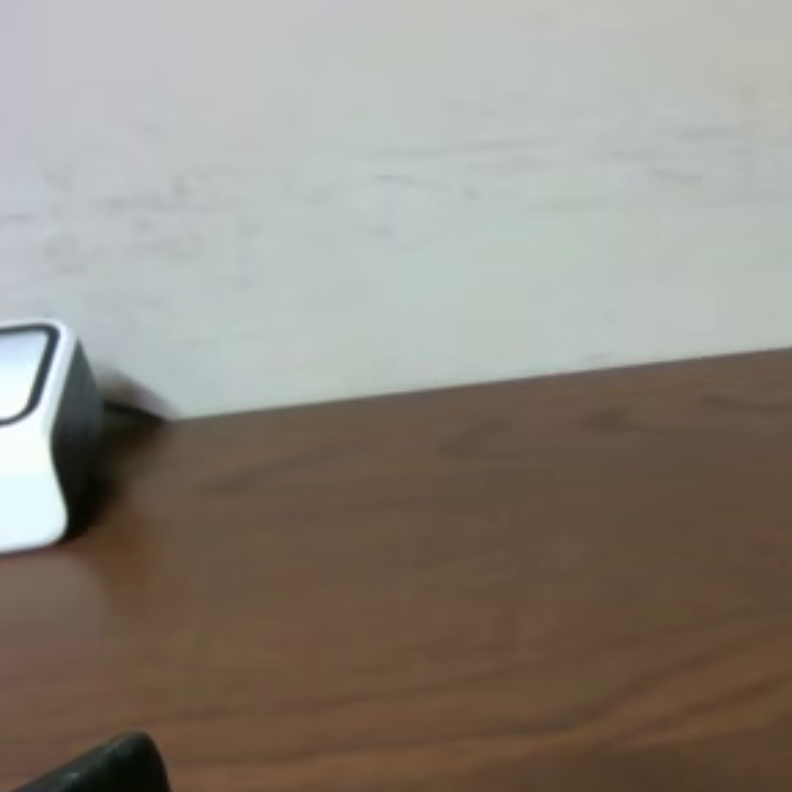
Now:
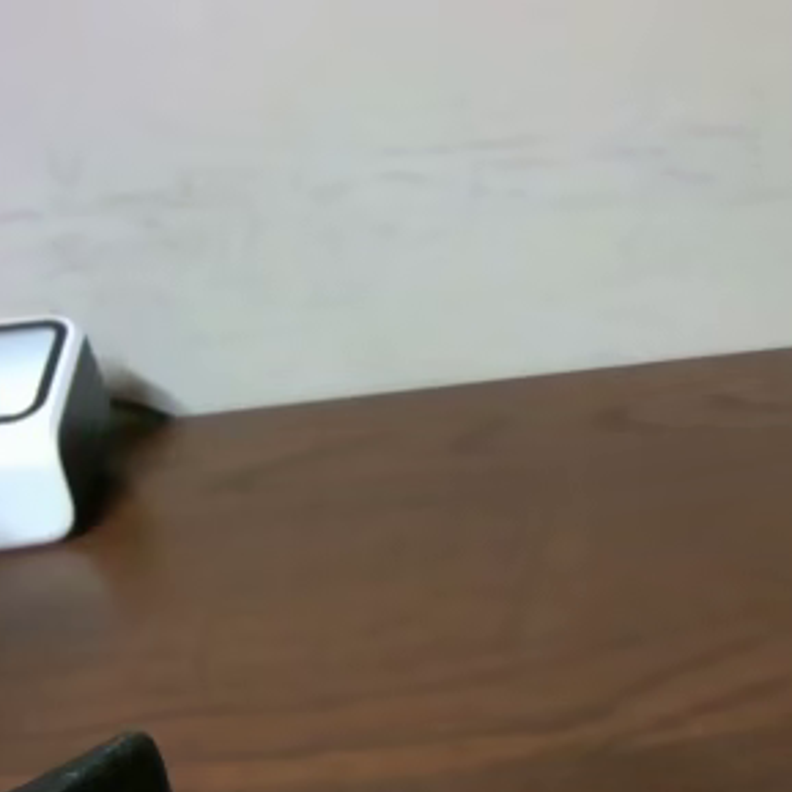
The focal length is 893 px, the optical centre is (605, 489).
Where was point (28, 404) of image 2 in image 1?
[21, 407]
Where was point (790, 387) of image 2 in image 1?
[784, 388]
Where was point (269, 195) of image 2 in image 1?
[262, 198]
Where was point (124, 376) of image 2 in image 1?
[117, 380]
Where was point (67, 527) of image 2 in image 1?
[59, 531]
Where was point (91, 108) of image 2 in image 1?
[83, 110]
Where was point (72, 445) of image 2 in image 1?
[65, 449]
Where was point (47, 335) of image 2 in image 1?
[40, 339]
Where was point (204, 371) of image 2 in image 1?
[197, 374]
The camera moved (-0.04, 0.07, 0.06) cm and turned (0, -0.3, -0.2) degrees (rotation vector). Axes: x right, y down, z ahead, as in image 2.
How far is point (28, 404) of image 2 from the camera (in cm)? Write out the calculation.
In image 1: (21, 407)
Lens distortion: small
With the camera's turn undone = (21, 407) rotated by (0, 0.3, 0.2) degrees = (28, 405)
Shift in y = 405 − 404 = 1 px, too small to triangulate
Depth by eye ≈ 45.4 cm
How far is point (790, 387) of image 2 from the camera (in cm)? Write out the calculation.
In image 1: (784, 388)
Lens distortion: small
With the camera's turn undone = (784, 388) rotated by (0, 0.3, 0.2) degrees = (789, 389)
Shift in y = 389 − 387 = 2 px, too small to triangulate
Depth by eye ≈ 56.5 cm
